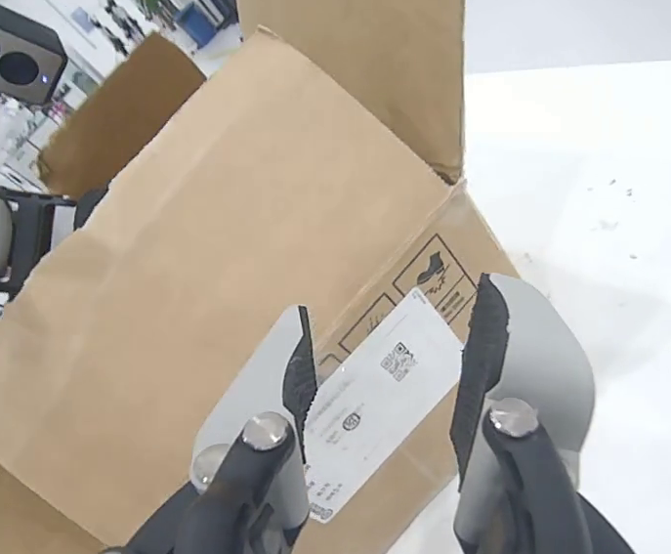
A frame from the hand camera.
Of the spot at pixel (520, 171) and the spot at pixel (567, 290), which is a longer way from the camera?
(A) the spot at pixel (520, 171) (B) the spot at pixel (567, 290)
(A) the spot at pixel (520, 171)
Depth-wise, the spot at pixel (208, 467) or the spot at pixel (589, 63): which comes first?
(A) the spot at pixel (589, 63) (B) the spot at pixel (208, 467)
(B) the spot at pixel (208, 467)
I'd like the distance from the camera to the spot at pixel (592, 29).
(A) 1553 millimeters (B) 6275 millimeters (C) 3122 millimeters
(A) 1553 millimeters
